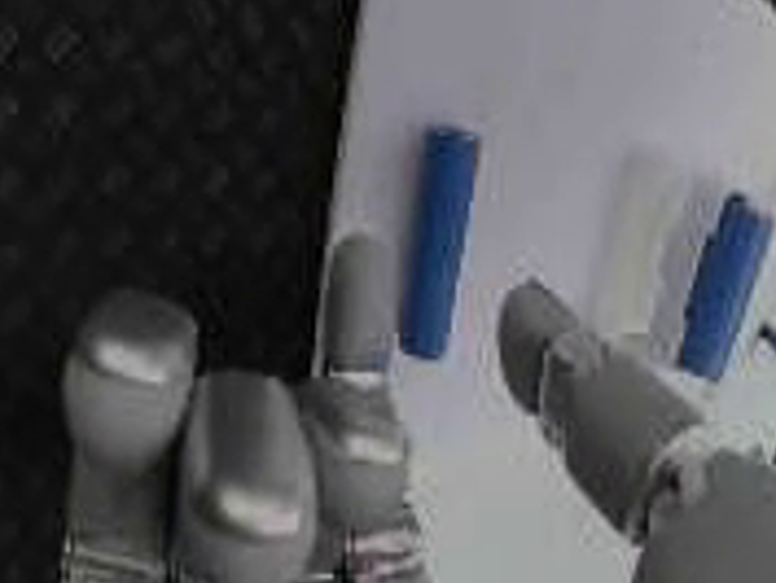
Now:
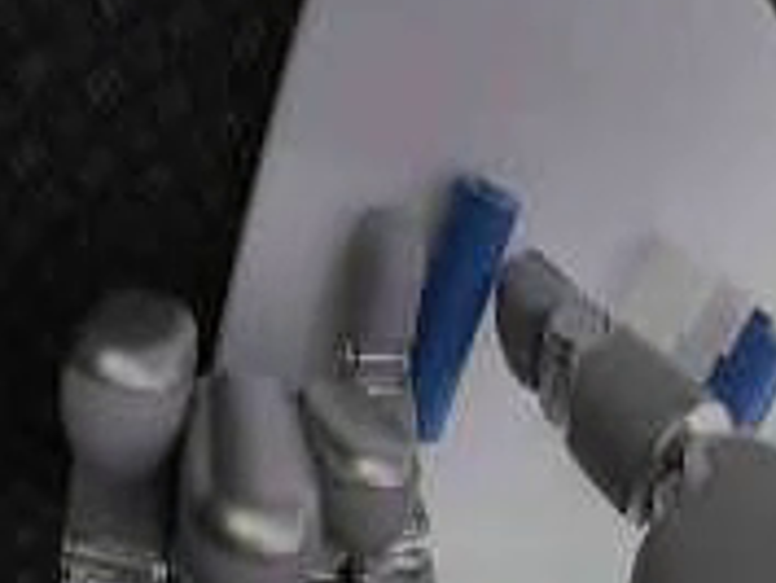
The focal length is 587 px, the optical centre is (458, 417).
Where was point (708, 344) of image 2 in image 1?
[693, 236]
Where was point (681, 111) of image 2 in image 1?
[655, 55]
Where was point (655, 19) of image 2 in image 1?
out of view
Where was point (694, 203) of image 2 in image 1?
[677, 124]
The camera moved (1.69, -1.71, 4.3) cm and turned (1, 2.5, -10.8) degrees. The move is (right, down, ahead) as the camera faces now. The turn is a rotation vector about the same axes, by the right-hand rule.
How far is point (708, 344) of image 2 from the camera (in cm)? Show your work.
Match in image 1: (693, 236)
Lens distortion: too large to triangulate
Depth: about 20.5 cm
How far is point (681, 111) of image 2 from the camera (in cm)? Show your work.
Match in image 1: (655, 55)
Lens distortion: too large to triangulate
Depth: about 14.7 cm
